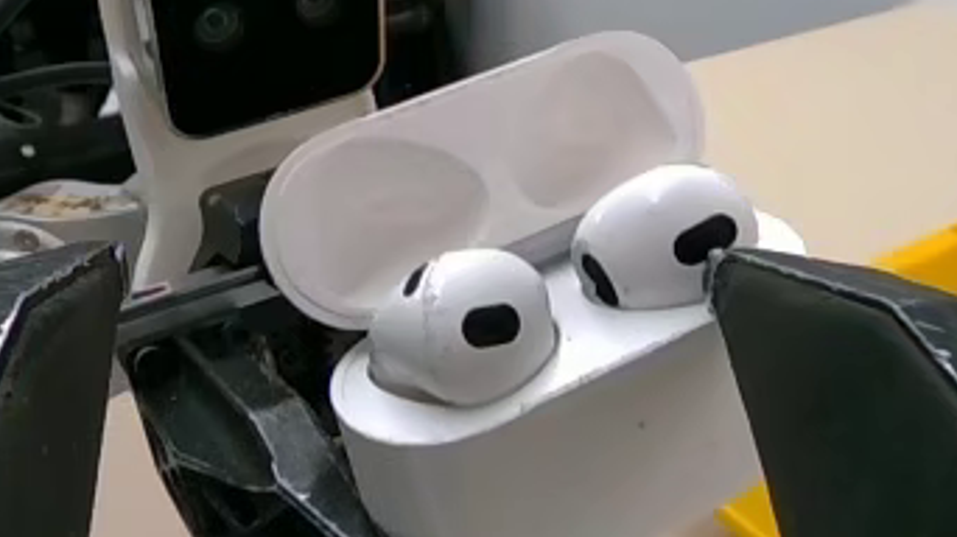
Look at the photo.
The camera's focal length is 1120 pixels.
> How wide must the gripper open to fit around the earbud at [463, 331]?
Probably around 2.0 centimeters.
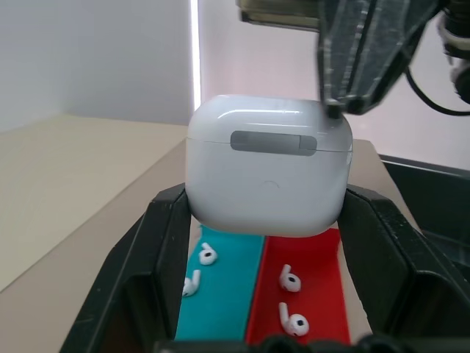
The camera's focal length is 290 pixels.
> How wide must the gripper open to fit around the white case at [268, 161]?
Probably around 4.8 centimeters.
